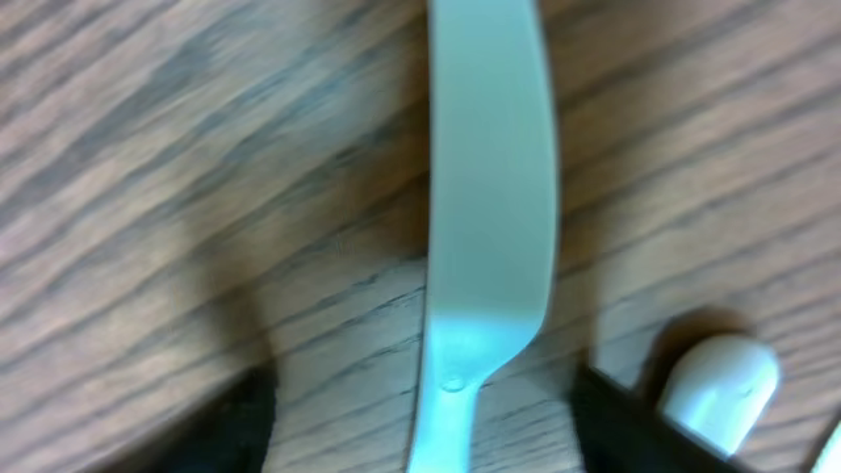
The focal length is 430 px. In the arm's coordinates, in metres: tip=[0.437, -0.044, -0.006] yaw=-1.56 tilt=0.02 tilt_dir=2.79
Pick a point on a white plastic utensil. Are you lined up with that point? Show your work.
White plastic utensil: pixel (494, 155)
Spot straight below the gripper: (415, 391)
Gap right in the image ≈ 0.012 m
Gap up in the image ≈ 0.055 m
Image right, in the arm's axes = (cos(yaw), sin(yaw)) = (cos(-1.56), sin(-1.56)) = (0.011, -1.000)
Image up, in the arm's axes = (-sin(yaw), cos(yaw)) = (1.000, 0.011)
Move = gap right × image right + gap up × image up = 0.012 × (0.011, -1.000) + 0.055 × (1.000, 0.011) = (0.055, -0.011) m
Goal = tip + move = (0.437, -0.044) + (0.055, -0.011) = (0.492, -0.055) m
Distance to move = √(0.055² + (-0.011)²) = 0.056 m
Lined up (within 0.02 m)? 0.056 ≥ 0.02, so no
